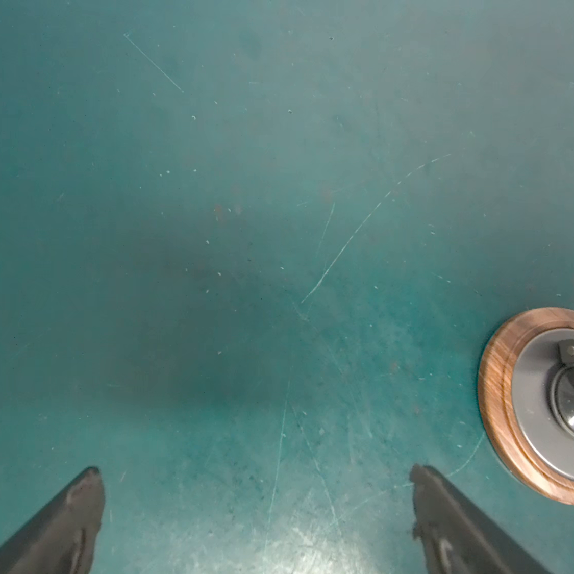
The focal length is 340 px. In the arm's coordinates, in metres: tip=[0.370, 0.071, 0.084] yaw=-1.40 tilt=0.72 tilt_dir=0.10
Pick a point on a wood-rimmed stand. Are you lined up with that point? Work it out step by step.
Wood-rimmed stand: at (565, 406)
Spot straight below the gripper: (246, 452)
Offset right in the image ≈ 0.159 m
Offset up in the image ≈ 0.019 m
Image right, in the arm's axes = (cos(yaw), sin(yaw)) = (cos(-1.40), sin(-1.40)) = (0.170, -0.985)
Image up, in the arm's axes = (-sin(yaw), cos(yaw)) = (0.985, 0.170)
Move = offset right · image right + offset up · image up = 0.159 · (0.170, -0.985) + 0.019 · (0.985, 0.170) = (0.046, -0.153) m
Target = tip + move = (0.370, 0.071) + (0.046, -0.153) = (0.416, -0.082) m
Distance to move = √(0.046² + (-0.153)²) = 0.160 m
Lined up (within 0.02 m)? 0.160 ≥ 0.02, so no
